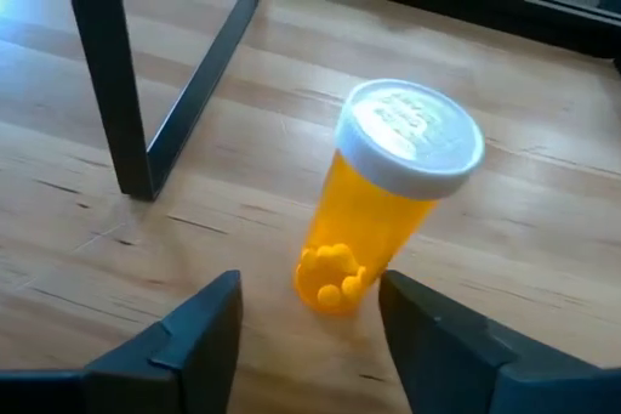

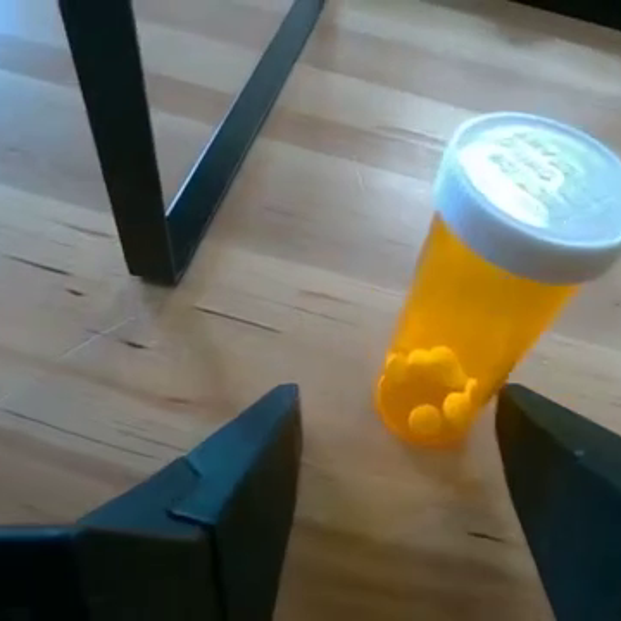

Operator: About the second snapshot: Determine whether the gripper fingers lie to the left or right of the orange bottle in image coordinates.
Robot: left
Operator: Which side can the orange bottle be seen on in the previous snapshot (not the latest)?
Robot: right
